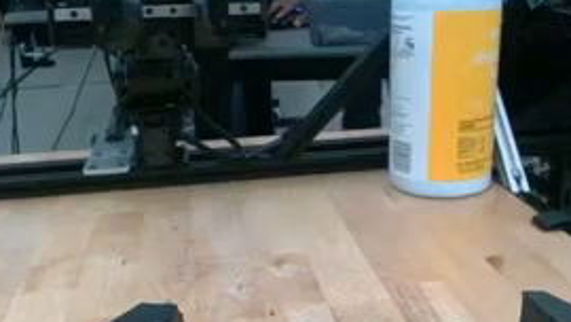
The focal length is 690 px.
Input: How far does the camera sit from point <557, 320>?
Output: The depth is 0.092 m.
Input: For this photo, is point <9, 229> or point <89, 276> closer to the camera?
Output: Point <89, 276>.
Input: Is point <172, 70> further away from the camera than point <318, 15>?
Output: no
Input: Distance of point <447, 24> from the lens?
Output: It's about 0.639 m away.
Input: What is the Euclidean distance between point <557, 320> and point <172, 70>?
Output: 0.674 m or so.
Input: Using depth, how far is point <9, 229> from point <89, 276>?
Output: Close to 0.143 m.
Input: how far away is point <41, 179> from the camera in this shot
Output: It's roughly 0.737 m from the lens.
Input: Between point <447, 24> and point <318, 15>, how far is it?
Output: 0.659 m
